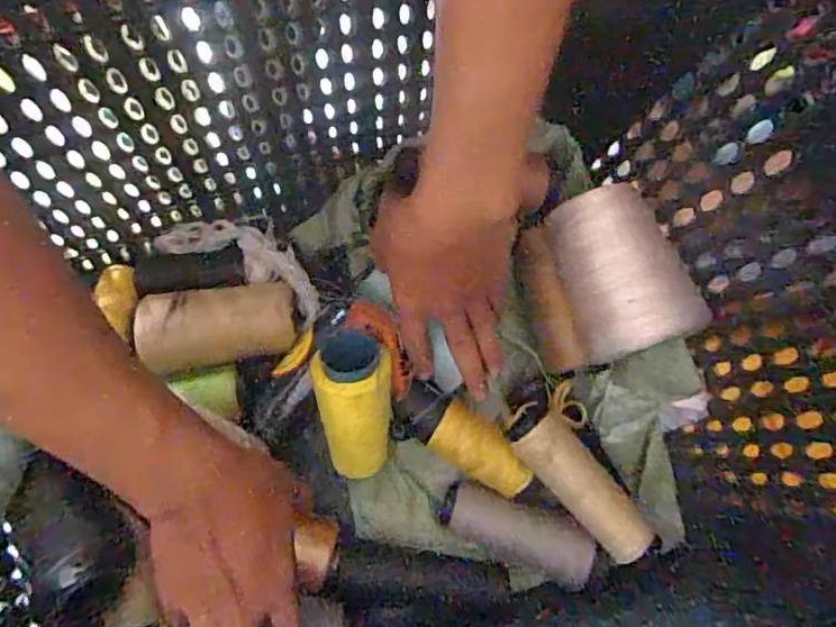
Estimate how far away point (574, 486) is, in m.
0.413
